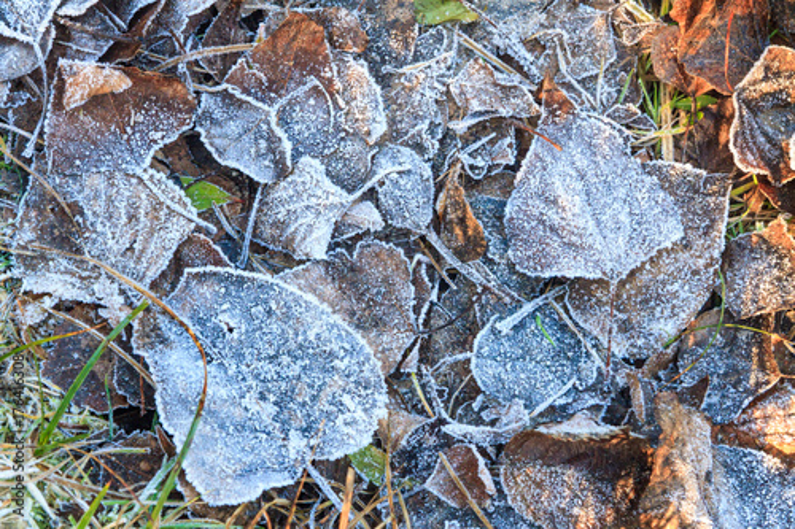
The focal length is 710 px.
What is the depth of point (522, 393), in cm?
21.4
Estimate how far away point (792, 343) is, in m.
0.221
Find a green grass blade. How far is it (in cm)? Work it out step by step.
Position in the image: (85, 375)
Edges: (37, 455), (143, 301)
Apparent span = √((143 − 37)² + (455 − 301)²) = 187 px
Actual span ≈ 5.3 cm
Depth = focal length × actual span ÷ apparent span = 710 × 5.3 ÷ 187 = 20.1 cm
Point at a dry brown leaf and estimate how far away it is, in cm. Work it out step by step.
Position in the image: (113, 118)
Edges: (46, 131), (194, 102)
Apparent span = √((194 − 46)² + (131 − 102)²) = 151 px
Actual span ≈ 4.3 cm
Depth = focal length × actual span ÷ apparent span = 710 × 4.3 ÷ 151 = 20.2 cm
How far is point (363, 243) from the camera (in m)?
0.212
